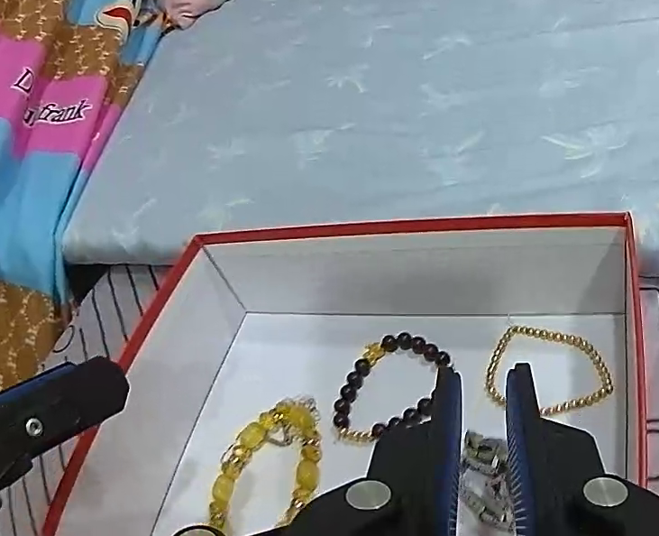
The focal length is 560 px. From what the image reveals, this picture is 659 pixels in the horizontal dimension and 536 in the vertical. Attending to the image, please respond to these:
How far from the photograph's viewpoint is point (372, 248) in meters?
0.269

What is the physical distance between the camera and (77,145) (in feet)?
1.671

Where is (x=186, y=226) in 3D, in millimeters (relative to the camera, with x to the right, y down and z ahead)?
(-101, -28, 381)

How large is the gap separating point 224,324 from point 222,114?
0.231m

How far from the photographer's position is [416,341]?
0.276m

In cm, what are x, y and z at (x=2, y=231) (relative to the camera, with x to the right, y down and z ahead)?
(-31.8, -3.0, 46.7)

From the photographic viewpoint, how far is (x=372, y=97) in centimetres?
41.4

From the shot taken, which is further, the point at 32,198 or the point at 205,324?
the point at 32,198

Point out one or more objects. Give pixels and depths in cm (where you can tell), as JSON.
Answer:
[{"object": "black bead bracelet", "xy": [393, 392]}, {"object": "red-rimmed white box", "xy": [407, 226], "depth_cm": 25.6}, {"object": "silver watch", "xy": [488, 477], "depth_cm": 21.1}, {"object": "yellow bead bracelet", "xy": [267, 468]}, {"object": "gold chain bracelet", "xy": [551, 375]}]

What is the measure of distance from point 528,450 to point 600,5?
1.545ft

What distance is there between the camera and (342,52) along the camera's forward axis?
497mm

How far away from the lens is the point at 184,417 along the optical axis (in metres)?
0.296

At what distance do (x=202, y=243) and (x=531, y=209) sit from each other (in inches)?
7.17

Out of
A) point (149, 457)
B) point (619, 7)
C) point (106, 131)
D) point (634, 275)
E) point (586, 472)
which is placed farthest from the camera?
point (106, 131)

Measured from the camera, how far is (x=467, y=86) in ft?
1.248

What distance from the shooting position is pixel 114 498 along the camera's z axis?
0.802 feet

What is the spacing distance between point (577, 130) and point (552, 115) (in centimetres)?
2.5

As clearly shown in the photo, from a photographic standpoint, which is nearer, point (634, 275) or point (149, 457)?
point (634, 275)
